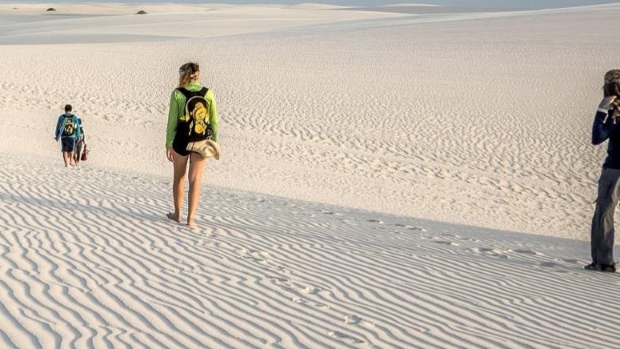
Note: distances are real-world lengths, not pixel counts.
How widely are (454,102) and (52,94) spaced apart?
33.9ft

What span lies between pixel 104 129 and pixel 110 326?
53.4 ft

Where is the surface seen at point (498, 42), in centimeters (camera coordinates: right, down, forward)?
(669, -474, 3906)

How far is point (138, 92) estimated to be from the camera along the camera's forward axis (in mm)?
28047

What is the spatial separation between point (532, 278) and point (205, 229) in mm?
3183

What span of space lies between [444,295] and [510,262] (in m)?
2.34

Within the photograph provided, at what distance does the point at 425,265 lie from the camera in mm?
9405

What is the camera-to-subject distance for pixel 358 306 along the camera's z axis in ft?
24.0

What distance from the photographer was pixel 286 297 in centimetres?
740

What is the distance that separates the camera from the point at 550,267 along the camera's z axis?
1001 cm

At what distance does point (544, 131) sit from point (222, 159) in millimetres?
7960

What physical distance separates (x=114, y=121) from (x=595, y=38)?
21.5 metres

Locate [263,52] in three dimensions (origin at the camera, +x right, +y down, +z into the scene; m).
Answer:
(-1.70, -4.34, 37.38)

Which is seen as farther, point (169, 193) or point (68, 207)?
point (169, 193)

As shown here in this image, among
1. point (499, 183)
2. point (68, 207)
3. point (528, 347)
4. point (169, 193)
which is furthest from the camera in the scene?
point (499, 183)

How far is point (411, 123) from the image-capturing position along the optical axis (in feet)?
79.1

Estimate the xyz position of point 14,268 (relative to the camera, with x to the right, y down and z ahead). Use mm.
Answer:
(-2214, 702, 7561)

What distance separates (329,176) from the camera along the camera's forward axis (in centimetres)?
1785

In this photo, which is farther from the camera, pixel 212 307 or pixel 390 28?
pixel 390 28

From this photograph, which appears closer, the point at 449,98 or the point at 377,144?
the point at 377,144

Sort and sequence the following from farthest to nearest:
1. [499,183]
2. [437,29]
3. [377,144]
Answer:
1. [437,29]
2. [377,144]
3. [499,183]

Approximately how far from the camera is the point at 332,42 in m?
40.7

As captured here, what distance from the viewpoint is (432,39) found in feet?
134
